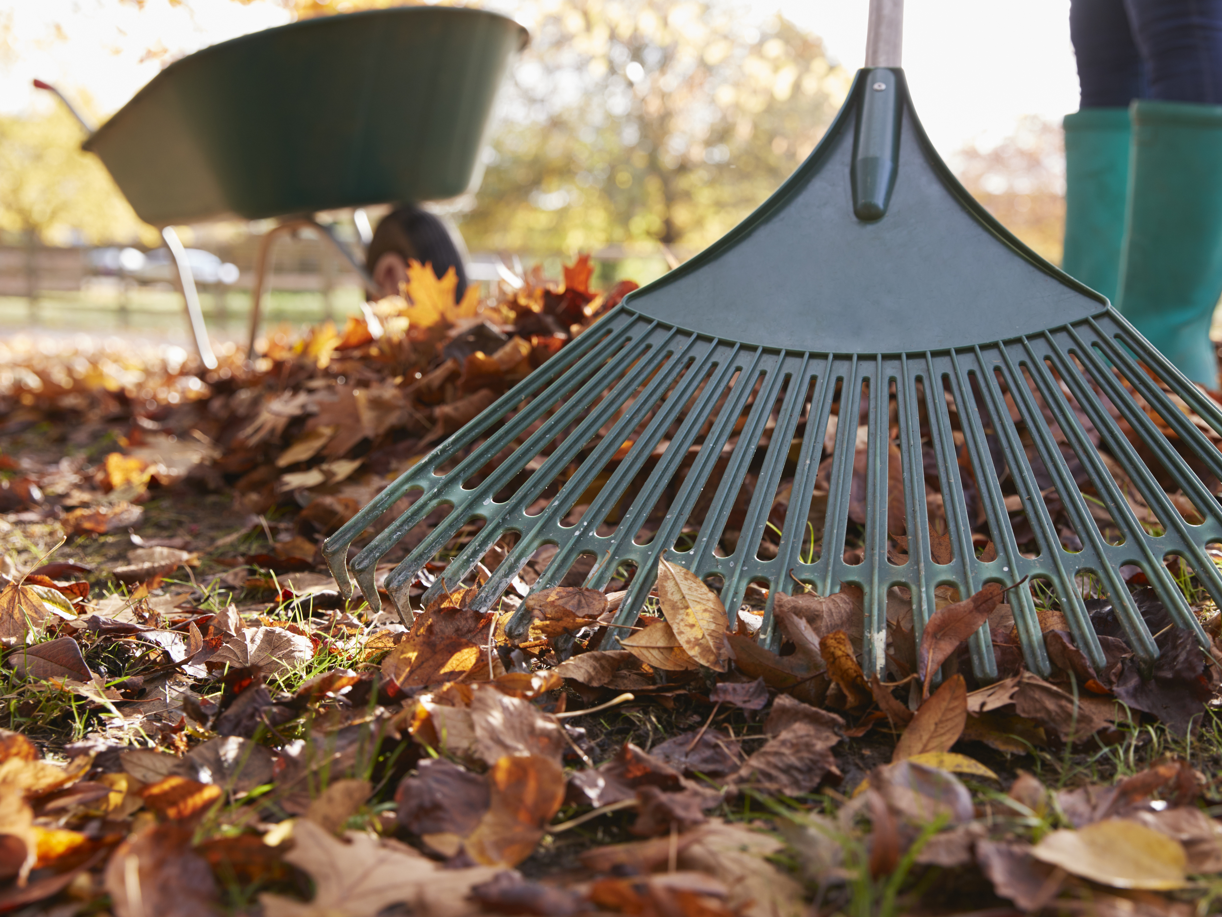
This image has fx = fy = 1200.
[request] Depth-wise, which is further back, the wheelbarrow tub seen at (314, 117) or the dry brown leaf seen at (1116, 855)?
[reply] The wheelbarrow tub
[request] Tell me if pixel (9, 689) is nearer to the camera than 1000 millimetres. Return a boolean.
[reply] True
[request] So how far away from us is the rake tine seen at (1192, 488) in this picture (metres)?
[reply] About 0.743 metres
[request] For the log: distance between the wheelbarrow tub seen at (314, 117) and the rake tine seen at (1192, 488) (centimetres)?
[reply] About 142.2 centimetres
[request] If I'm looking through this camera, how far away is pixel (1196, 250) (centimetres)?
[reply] About 113.9 centimetres
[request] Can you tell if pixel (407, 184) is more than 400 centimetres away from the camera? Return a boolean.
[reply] False
